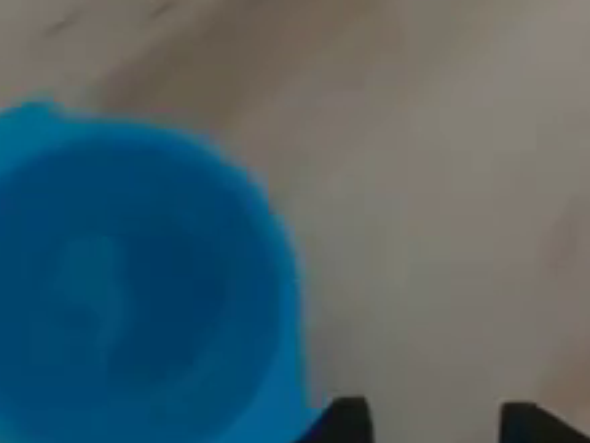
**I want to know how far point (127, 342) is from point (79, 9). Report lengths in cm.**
8.3 centimetres

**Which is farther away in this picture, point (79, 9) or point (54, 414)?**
Point (79, 9)

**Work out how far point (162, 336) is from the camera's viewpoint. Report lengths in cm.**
19.4 centimetres

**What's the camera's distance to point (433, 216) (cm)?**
22.5 centimetres

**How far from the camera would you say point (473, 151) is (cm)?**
22.7 centimetres

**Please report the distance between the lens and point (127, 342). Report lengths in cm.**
19.2 centimetres

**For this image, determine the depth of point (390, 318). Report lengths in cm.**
22.3 centimetres

